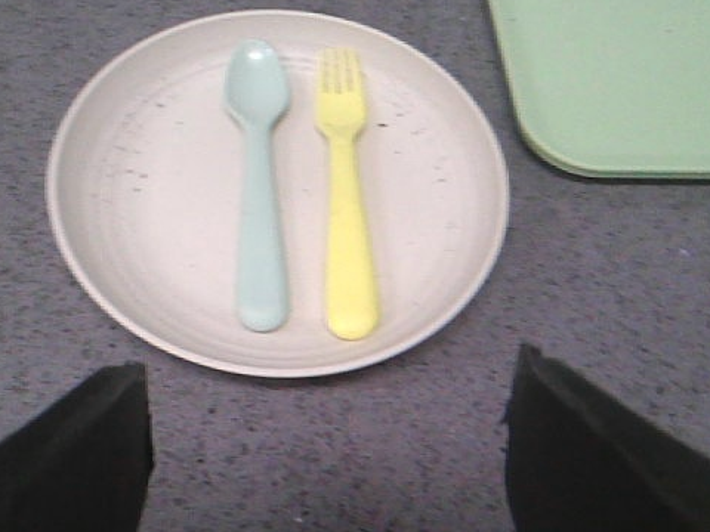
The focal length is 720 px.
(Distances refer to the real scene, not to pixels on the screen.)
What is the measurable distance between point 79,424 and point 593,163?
30.8 centimetres

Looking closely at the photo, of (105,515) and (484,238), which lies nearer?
(105,515)

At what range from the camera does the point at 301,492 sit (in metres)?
0.27

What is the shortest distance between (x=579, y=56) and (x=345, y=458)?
0.848ft

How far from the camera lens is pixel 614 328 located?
321 millimetres

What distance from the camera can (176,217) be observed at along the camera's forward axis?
33.3 centimetres

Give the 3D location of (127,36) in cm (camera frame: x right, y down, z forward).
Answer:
(-12.4, -12.5, 38.8)

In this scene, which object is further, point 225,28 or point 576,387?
point 225,28

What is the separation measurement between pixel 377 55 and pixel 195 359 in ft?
0.62

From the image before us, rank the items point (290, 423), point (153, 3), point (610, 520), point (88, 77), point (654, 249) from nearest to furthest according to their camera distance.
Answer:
point (610, 520), point (290, 423), point (654, 249), point (88, 77), point (153, 3)

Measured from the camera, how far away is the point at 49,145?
0.35 m

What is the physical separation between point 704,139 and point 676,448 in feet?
1.10

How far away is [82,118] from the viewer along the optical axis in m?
0.33

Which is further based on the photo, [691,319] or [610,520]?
[691,319]

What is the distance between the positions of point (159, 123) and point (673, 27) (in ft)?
0.97

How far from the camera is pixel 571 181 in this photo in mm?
361

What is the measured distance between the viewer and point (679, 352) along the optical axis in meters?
0.32

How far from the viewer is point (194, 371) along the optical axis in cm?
29.8

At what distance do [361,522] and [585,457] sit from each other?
19.3cm

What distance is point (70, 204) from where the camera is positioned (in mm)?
307

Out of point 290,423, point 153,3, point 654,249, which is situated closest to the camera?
point 290,423

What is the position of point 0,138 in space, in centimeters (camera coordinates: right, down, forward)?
(-17.2, -6.2, 34.6)

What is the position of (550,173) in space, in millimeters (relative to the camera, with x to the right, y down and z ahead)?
(97, -46, 363)
